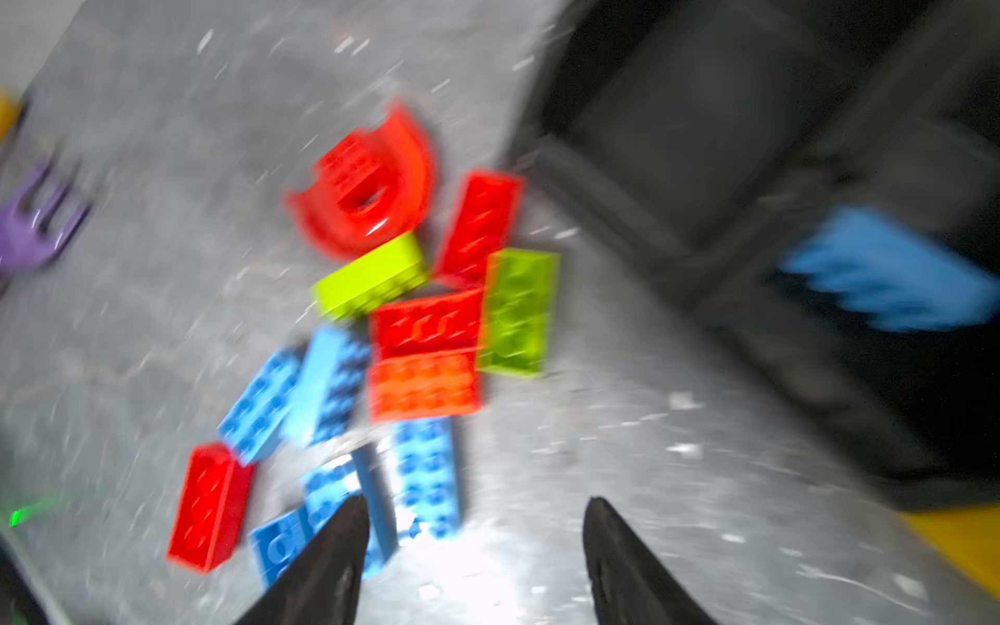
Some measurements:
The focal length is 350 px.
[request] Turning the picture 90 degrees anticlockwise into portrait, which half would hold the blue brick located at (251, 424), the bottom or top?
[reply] Bottom
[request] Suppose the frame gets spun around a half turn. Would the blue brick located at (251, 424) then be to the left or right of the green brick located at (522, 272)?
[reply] Right
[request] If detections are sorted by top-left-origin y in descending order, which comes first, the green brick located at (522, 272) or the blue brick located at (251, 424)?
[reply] The blue brick
